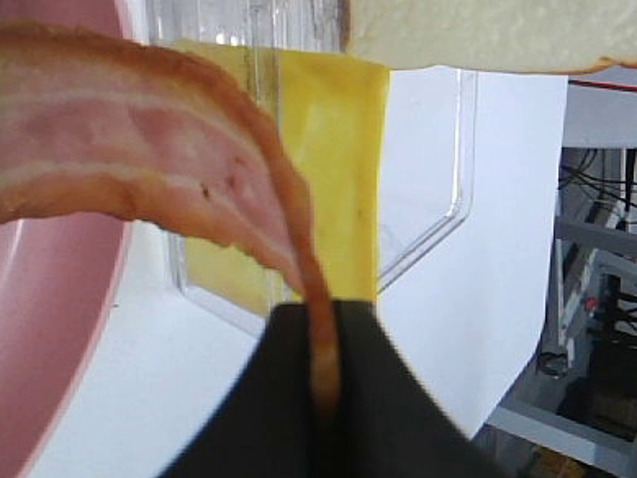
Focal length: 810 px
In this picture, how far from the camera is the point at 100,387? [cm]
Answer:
I'd estimate 26.4 centimetres.
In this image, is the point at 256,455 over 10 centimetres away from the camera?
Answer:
no
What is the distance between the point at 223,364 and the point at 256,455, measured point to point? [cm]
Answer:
They're about 23.9 centimetres apart.
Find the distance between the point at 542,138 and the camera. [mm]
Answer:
Its depth is about 574 millimetres.
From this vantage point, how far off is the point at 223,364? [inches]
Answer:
I'd estimate 12.5 inches.
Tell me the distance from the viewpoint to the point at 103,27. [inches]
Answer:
About 7.4 inches from the camera.
